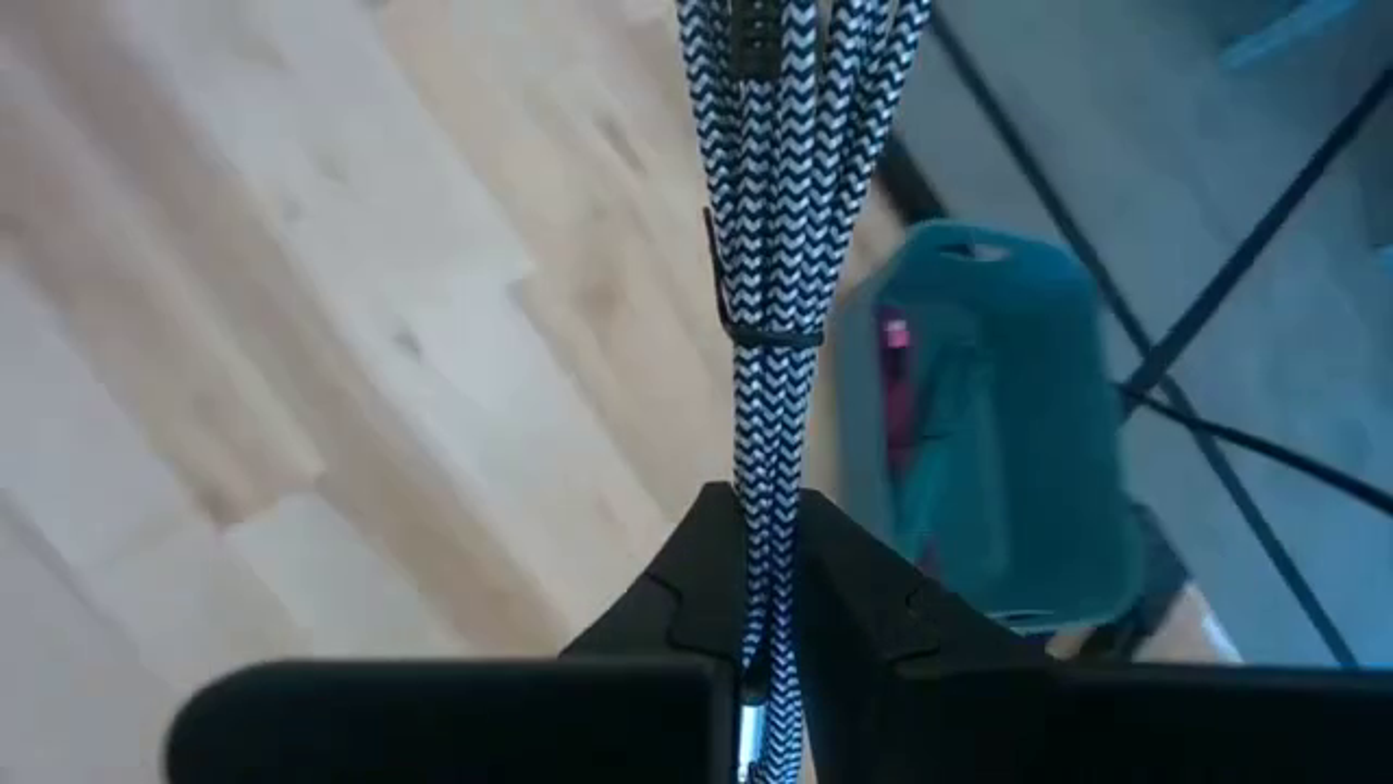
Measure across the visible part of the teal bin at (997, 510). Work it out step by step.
True size ≈ 15.6 cm
Edge pixels: (841, 452), (1114, 405)
Apparent size = √((1114 - 841)² + (452 - 405)²) = 277 px
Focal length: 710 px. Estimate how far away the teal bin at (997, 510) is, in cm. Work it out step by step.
Depth = focal length · true size / apparent size = 710 · 15.6 / 277 = 40.0 cm
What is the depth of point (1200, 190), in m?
2.249
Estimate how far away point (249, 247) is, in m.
0.302
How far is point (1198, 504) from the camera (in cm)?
189.0
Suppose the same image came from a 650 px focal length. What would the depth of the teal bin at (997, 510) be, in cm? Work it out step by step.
Depth = focal length · true size / apparent size = 650 · 15.6 / 277 = 36.6 cm
